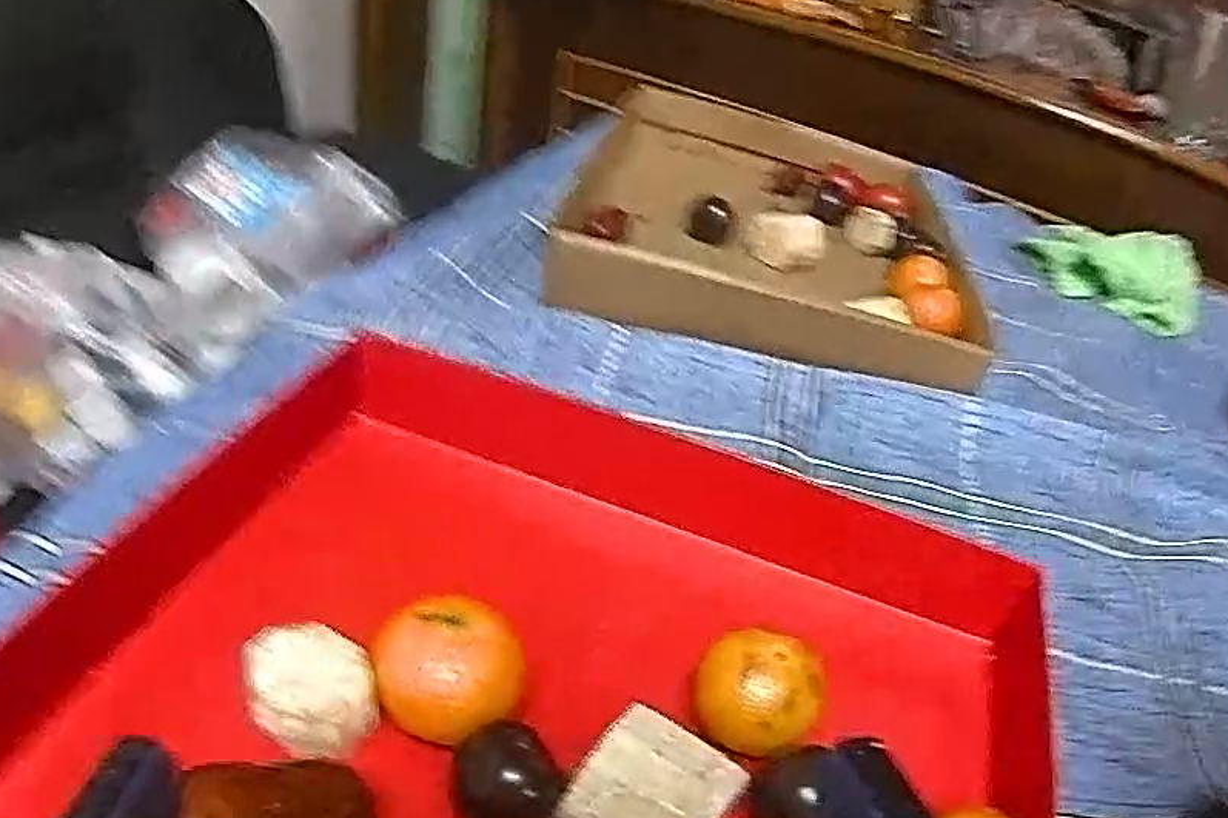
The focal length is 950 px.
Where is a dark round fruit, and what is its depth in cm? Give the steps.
Pixel: (506, 784)
Opposite edges: (459, 815), (550, 755)
Apparent size = √((550 − 459)² + (815 − 755)²) = 109 px
Actual size ≈ 2.3 cm
Depth = focal length × actual size ÷ apparent size = 950 × 2.3 ÷ 109 = 20.0 cm
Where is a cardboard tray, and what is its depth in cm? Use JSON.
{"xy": [677, 151], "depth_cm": 63.3}
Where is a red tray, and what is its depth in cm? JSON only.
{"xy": [404, 472], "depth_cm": 30.5}
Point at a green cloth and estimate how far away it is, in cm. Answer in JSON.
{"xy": [1139, 276], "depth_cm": 53.1}
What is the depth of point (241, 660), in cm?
23.4
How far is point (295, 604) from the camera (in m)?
0.253
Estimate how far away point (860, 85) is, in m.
0.864
